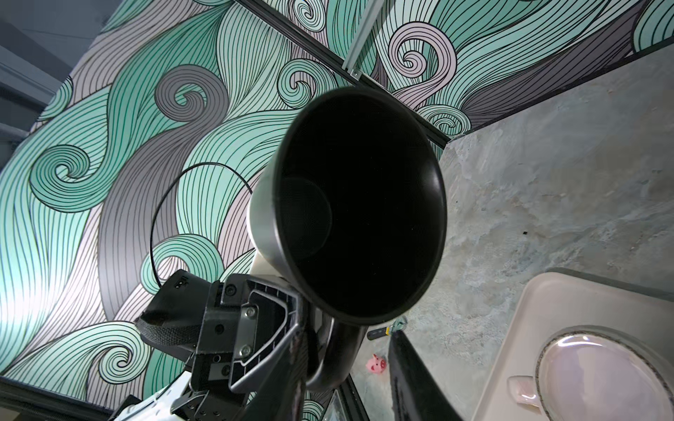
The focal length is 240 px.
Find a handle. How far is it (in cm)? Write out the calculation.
Position in the image: (336, 358)
Edge pixels: (324, 353), (352, 364)
Size in the image = sqrt((352 - 324)^2 + (364 - 353)^2) = 30 px
Physical size: about 1.3 cm
Depth = focal length * physical size / size in the image = 240 * 1.3 / 30 = 10.4 cm
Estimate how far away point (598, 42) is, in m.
0.389
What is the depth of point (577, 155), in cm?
36.6
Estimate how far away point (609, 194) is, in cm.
30.6
